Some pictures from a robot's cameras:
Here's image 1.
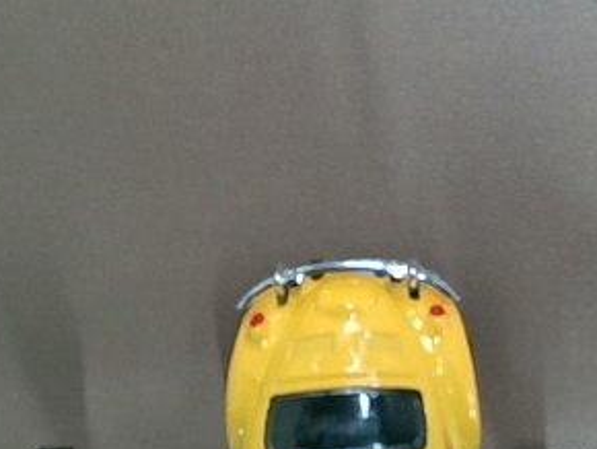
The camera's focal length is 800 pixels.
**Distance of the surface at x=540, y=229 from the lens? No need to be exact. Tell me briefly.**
15 centimeters.

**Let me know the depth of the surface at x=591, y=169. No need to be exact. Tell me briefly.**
15 centimeters from the camera.

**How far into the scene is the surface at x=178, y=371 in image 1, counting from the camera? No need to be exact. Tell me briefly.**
Looks like 17 centimeters.

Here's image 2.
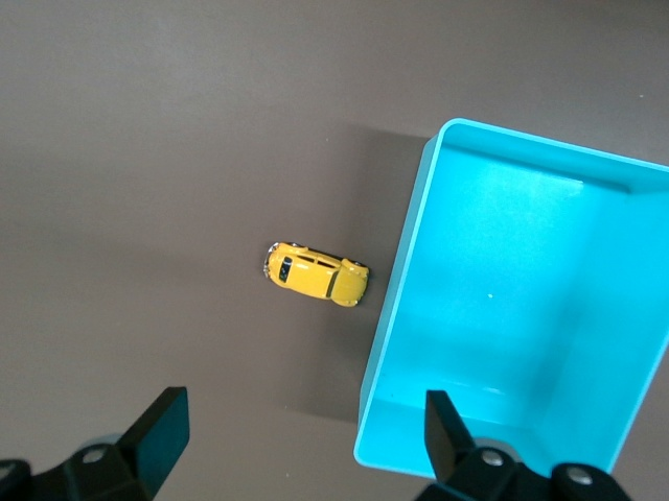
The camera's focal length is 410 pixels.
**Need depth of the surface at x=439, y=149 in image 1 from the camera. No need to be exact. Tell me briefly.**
I'd estimate 15 centimeters.

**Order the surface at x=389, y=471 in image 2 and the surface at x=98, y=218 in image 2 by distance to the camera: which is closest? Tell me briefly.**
Closer: the surface at x=98, y=218 in image 2

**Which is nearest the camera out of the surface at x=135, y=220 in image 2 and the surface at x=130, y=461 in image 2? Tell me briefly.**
That's the surface at x=130, y=461 in image 2.

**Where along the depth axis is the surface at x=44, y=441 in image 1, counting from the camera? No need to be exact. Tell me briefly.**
I'd estimate 17 centimeters.

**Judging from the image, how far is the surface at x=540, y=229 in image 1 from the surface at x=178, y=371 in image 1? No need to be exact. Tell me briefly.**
approx 8 centimeters

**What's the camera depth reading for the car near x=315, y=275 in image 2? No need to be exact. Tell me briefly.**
I'd say 41 centimeters.

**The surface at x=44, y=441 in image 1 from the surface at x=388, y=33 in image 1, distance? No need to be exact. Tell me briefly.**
Roughly 11 centimeters in a straight line.

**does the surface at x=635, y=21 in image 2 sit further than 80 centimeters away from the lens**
nope

